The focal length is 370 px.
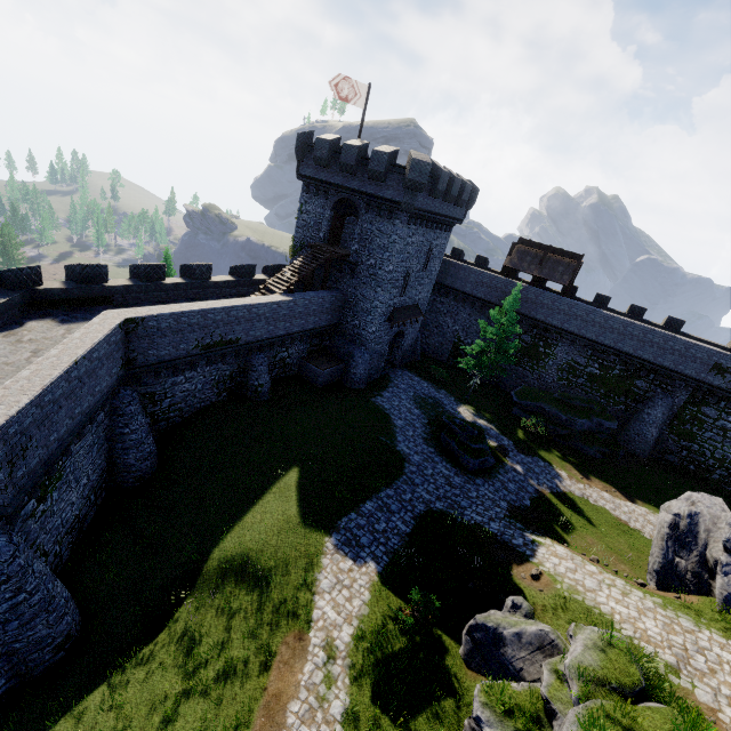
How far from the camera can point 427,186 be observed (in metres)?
25.3

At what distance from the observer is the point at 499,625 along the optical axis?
41.6 feet

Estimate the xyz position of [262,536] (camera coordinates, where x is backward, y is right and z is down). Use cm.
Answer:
(-1628, -460, 761)

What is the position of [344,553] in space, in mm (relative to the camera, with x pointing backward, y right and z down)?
(-15953, -922, 8201)

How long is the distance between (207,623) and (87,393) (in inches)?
381

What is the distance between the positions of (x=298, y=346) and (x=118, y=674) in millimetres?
20053

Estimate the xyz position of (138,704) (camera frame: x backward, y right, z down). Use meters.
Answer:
(-11.51, -7.14, 10.66)

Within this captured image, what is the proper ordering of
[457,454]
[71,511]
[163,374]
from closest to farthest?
[71,511]
[163,374]
[457,454]

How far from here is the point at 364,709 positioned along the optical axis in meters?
11.3

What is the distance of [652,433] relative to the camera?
31.0 metres

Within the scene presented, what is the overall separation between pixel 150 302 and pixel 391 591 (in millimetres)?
19341

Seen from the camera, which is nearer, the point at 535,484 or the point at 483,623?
the point at 483,623

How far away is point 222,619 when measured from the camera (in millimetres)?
13734

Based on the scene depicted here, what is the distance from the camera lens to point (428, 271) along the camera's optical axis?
1298 inches

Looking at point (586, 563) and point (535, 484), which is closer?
point (586, 563)

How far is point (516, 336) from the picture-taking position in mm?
36500

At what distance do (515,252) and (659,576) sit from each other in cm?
2831

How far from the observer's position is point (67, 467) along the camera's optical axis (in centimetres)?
1408

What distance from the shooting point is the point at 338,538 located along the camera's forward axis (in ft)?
54.3

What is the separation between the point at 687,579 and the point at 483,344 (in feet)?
58.9

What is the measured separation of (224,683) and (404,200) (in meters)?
25.9

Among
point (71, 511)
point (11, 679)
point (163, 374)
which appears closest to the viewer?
point (11, 679)
